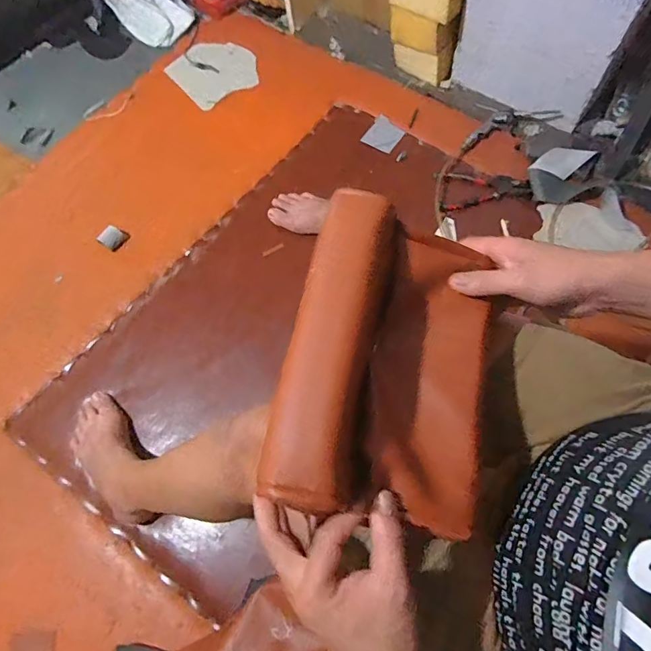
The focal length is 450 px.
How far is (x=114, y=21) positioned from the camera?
120.2 centimetres

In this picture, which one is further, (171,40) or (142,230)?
(171,40)

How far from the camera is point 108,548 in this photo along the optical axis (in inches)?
29.58

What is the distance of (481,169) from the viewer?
0.940 meters

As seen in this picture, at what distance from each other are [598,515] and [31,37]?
5.222 feet

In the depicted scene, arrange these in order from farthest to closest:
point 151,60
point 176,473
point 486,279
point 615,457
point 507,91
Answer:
point 151,60, point 507,91, point 176,473, point 486,279, point 615,457

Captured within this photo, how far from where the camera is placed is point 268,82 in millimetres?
1117

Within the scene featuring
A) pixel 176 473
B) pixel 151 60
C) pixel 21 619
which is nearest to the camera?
pixel 176 473

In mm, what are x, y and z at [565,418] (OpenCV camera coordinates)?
(244, 93, 445)

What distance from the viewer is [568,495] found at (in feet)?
1.182

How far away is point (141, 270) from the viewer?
954 millimetres

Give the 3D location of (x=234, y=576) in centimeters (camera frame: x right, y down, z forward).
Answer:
(-14.1, 39.1, 70.7)

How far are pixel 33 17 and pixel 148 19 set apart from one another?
298 millimetres

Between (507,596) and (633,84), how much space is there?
1.002 metres

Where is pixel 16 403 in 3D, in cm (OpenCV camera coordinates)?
(-58.0, 14.5, 86.1)

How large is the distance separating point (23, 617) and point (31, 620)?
15mm

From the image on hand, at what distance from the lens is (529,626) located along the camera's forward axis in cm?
34.6

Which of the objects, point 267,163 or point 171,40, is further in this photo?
point 171,40

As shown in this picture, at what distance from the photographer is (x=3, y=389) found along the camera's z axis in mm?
874

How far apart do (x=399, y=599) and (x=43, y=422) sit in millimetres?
784

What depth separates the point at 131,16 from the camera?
119.5 centimetres

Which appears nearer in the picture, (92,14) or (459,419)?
(459,419)

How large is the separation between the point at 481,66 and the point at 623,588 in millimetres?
1015
